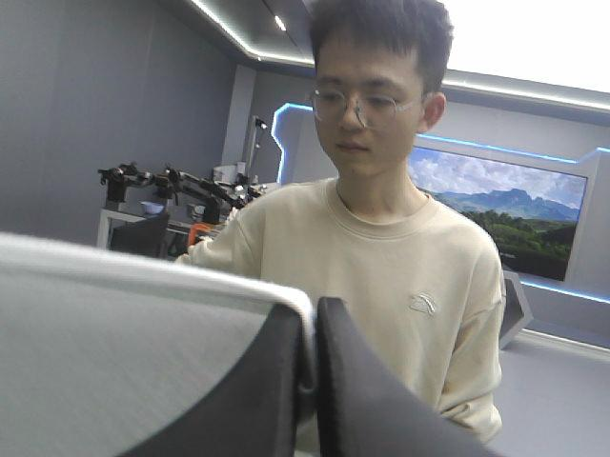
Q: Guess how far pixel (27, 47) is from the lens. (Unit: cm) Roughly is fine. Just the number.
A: 278
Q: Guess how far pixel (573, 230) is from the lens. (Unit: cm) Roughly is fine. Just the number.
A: 492
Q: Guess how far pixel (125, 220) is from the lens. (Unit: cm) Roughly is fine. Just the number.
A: 290
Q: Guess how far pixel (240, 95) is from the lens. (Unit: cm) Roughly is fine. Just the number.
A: 575
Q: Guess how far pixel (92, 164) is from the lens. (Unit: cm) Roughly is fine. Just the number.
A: 357
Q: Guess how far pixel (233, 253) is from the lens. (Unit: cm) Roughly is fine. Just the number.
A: 81
